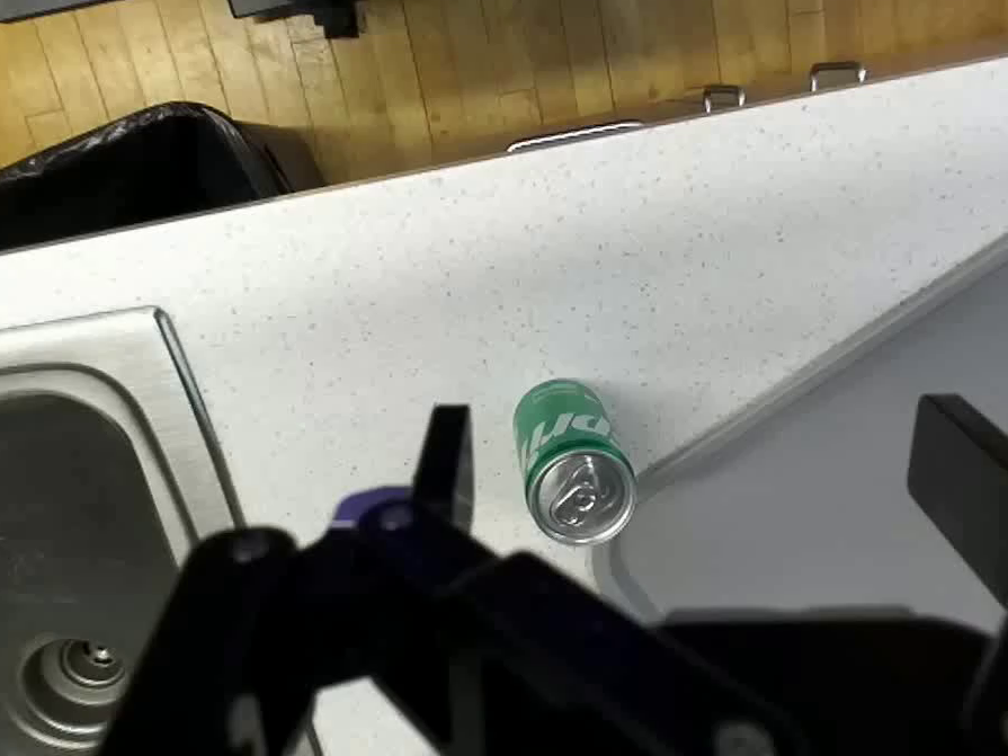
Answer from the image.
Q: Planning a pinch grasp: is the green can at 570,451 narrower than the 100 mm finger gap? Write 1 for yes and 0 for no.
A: 1
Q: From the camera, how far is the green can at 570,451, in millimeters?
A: The green can at 570,451 appears at a camera distance of 419 mm.
